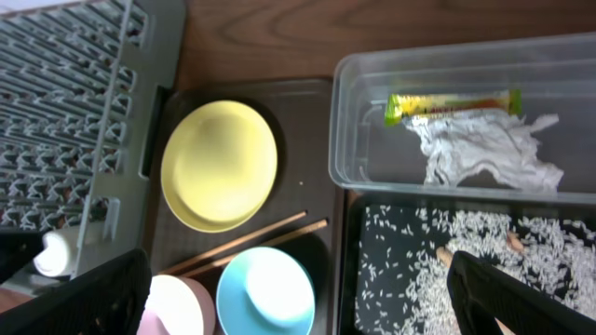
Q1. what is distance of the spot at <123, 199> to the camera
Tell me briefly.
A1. Estimated at 42.5 centimeters.

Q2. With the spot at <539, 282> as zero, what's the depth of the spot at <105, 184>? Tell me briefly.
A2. By about 10.2 centimeters.

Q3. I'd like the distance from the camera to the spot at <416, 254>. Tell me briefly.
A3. 33.7 centimeters from the camera.

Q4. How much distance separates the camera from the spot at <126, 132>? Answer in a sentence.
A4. I'd say 42.8 centimeters.

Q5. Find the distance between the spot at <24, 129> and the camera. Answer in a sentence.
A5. Its depth is about 55.4 centimeters.

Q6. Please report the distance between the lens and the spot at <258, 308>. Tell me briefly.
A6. 38.4 centimeters, roughly.

